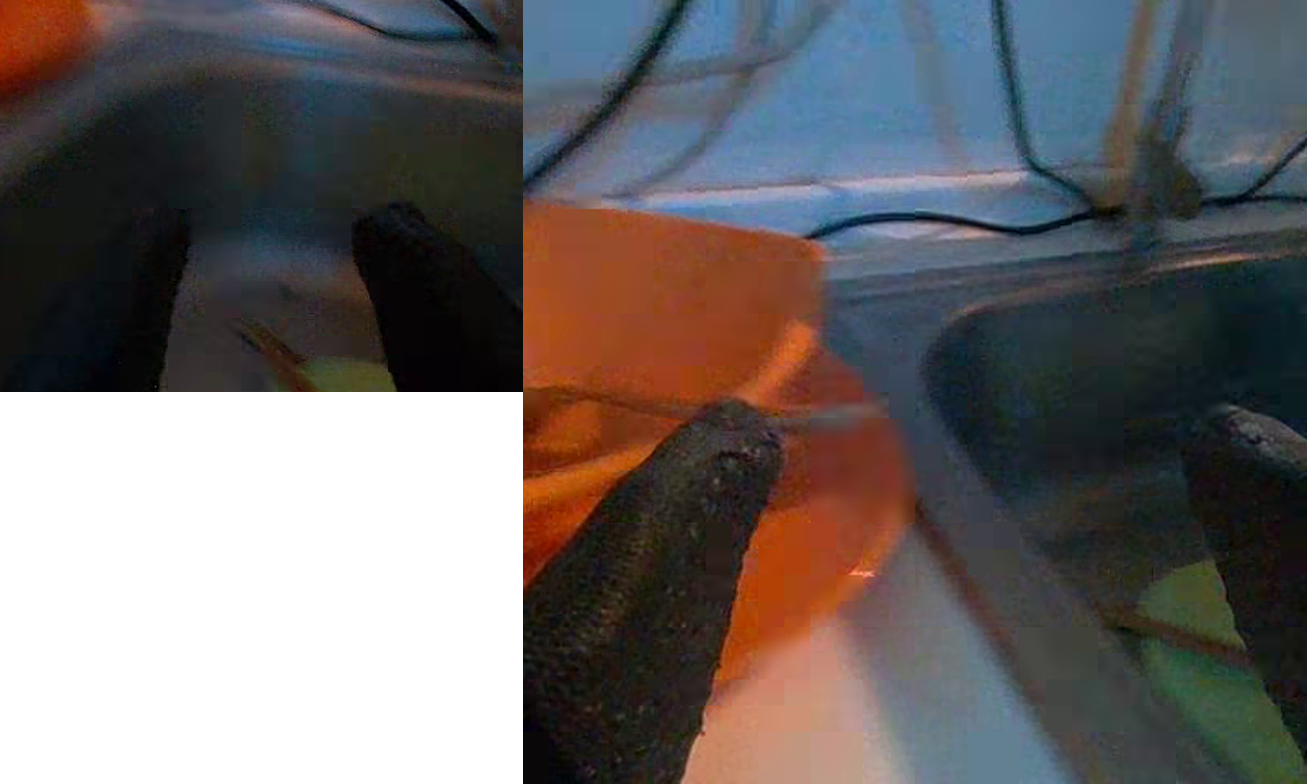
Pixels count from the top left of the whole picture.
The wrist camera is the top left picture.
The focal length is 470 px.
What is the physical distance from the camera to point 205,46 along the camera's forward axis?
310 millimetres

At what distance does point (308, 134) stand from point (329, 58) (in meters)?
0.054

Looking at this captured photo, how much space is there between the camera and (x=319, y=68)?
0.299 meters

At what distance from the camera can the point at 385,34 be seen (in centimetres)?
34.2

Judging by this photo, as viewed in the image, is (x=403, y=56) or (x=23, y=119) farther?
(x=403, y=56)

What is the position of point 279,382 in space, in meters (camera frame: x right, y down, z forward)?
(0.011, 0.122, 0.299)

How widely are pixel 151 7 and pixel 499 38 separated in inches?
10.23

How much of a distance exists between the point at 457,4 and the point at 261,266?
23.4cm

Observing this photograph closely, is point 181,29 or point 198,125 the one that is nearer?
point 198,125

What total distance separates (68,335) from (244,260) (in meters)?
0.284

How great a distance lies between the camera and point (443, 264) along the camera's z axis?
0.247 ft

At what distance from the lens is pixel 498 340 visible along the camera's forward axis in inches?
2.46

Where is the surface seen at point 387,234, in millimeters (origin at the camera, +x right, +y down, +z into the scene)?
(25, 8, 92)

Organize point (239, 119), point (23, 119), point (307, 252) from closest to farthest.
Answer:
point (23, 119)
point (239, 119)
point (307, 252)

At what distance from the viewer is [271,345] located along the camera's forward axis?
0.319 meters

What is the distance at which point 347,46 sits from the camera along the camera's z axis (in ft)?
1.073

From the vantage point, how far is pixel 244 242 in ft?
1.117

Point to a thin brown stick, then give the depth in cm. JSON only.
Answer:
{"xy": [293, 373], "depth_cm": 30.2}
